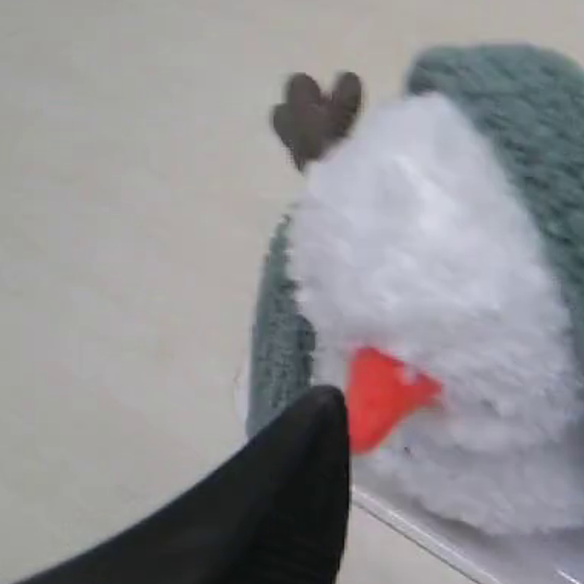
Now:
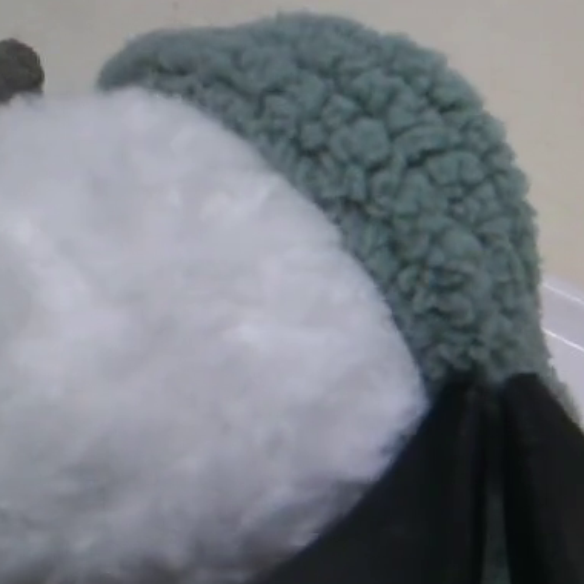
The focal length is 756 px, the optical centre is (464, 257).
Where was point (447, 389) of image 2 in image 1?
on the gripper
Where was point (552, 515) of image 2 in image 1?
on the gripper
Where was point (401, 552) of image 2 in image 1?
on the gripper
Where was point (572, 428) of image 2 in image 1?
on the gripper
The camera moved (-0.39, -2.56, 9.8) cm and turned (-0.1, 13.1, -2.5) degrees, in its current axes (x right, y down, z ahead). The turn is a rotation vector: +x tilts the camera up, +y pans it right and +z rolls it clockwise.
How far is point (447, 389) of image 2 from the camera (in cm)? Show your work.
Match in image 1: it moves with the camera, so can't triangulate
Depth by eye ≈ 11.2 cm
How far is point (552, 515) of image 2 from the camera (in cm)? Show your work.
Match in image 1: it moves with the camera, so can't triangulate
Depth by eye ≈ 7.6 cm
